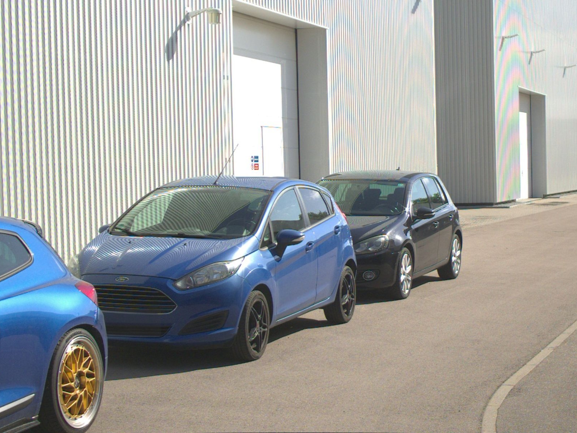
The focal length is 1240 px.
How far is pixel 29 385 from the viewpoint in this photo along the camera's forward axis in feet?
21.7

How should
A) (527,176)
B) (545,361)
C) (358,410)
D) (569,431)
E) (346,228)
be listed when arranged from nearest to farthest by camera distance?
1. (569,431)
2. (358,410)
3. (545,361)
4. (346,228)
5. (527,176)

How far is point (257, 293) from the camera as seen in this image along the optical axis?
9.75 meters

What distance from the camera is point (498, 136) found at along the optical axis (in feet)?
140

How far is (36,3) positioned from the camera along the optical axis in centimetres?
1533

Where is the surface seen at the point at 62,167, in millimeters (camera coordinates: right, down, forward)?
(-2894, -616, 15834)

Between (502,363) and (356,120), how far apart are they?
57.3ft

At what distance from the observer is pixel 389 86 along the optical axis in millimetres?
29639

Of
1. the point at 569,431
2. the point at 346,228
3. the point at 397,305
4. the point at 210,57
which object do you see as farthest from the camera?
the point at 210,57

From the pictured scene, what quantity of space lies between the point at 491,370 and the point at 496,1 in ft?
113

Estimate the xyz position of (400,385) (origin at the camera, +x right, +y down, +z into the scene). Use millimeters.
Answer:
(822, 1229, 9077)

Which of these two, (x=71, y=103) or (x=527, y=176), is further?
(x=527, y=176)

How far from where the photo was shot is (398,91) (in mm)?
30208

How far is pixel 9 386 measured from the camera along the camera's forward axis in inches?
255

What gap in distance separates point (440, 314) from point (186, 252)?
13.9ft

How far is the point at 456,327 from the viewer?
12.3 meters

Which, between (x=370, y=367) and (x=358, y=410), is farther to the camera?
(x=370, y=367)

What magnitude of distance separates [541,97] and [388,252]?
40464mm

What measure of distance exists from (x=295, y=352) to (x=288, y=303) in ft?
1.55

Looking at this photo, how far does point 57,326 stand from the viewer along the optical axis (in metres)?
6.90

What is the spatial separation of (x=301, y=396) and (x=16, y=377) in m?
2.73

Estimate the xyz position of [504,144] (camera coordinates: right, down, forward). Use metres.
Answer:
(7.47, -2.47, 42.70)

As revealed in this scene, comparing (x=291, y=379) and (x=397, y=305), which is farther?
(x=397, y=305)
